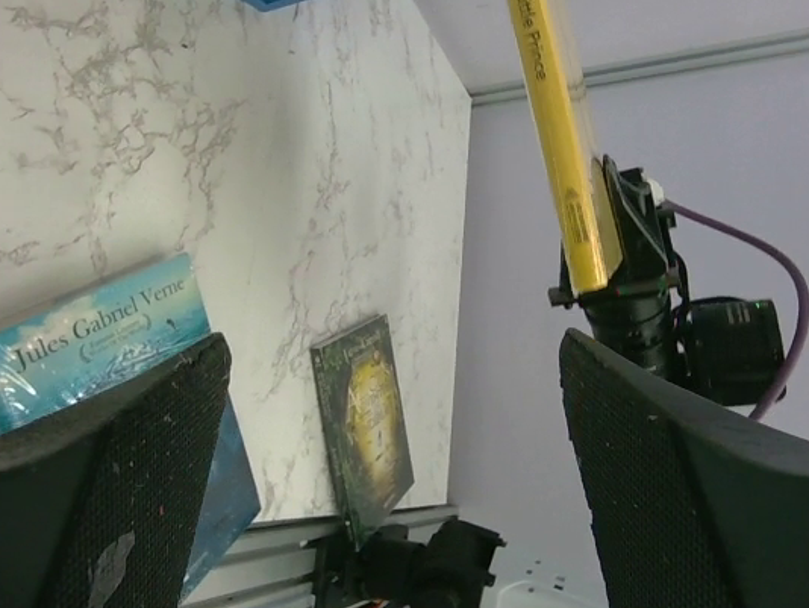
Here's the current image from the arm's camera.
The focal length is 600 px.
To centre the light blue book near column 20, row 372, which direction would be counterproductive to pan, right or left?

right

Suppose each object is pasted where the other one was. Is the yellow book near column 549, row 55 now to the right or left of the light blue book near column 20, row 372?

left

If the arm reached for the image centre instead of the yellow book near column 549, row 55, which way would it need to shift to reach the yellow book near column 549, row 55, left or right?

right

